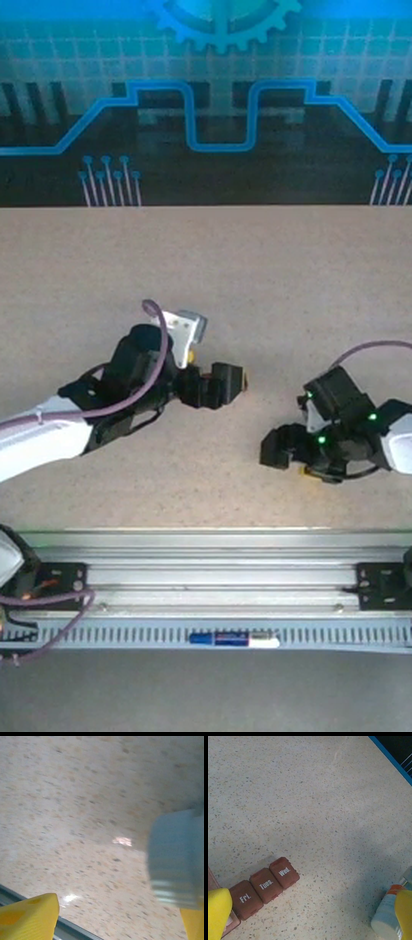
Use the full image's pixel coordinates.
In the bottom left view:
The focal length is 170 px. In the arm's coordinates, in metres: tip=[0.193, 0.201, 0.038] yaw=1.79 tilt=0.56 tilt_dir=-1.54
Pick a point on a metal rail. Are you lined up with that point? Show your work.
Metal rail: pixel (5, 899)
Spot straight below the gripper: (140, 876)
Error right in the image ≈ -0.253 m
Error up in the image ≈ -0.133 m
Image right, in the arm's axes = (cos(yaw), sin(yaw)) = (cos(1.79), sin(1.79)) = (-0.217, 0.976)
Image up, in the arm's axes = (-sin(yaw), cos(yaw)) = (-0.976, -0.217)
Move = error right * image right + error up * image up = -0.253 * (-0.217, 0.976) + (-0.133) * (-0.976, -0.217) = (0.185, -0.218) m
New position = tip + move = (0.193, 0.201) + (0.185, -0.218) = (0.378, -0.017) m
Distance to move = sqrt(0.185^2 + (-0.218)^2) = 0.286 m
Lined up (within 0.02 m)? 0.286 >= 0.02, so no
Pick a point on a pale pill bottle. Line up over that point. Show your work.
Pale pill bottle: pixel (201, 859)
Spot straight below the gripper: (140, 876)
Error right in the image ≈ 0.038 m
Error up in the image ≈ 0.040 m
Image right, in the arm's axes = (cos(yaw), sin(yaw)) = (cos(1.79), sin(1.79)) = (-0.217, 0.976)
Image up, in the arm's axes = (-sin(yaw), cos(yaw)) = (-0.976, -0.217)
Move = error right * image right + error up * image up = 0.038 * (-0.217, 0.976) + 0.040 * (-0.976, -0.217) = (-0.047, 0.028) m
New position = tip + move = (0.193, 0.201) + (-0.047, 0.028) = (0.146, 0.229) m
Distance to move = sqrt((-0.047)^2 + 0.028^2) = 0.055 m
Lined up before the move (within 0.02 m)? 0.055 >= 0.02, so no
